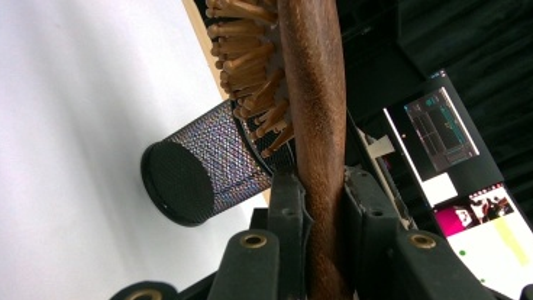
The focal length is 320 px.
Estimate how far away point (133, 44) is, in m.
0.320
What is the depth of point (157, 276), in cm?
22.0
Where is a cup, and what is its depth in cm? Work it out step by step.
Pixel: (204, 174)
Edge pixels: (190, 123), (238, 202)
Apparent size = √((238 − 190)² + (202 − 123)²) = 92 px
Actual size ≈ 7.3 cm
Depth = focal length × actual size ÷ apparent size = 320 × 7.3 ÷ 92 = 25.4 cm
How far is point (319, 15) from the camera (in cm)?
8.9
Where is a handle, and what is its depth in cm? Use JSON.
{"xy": [320, 218], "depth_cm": 8.7}
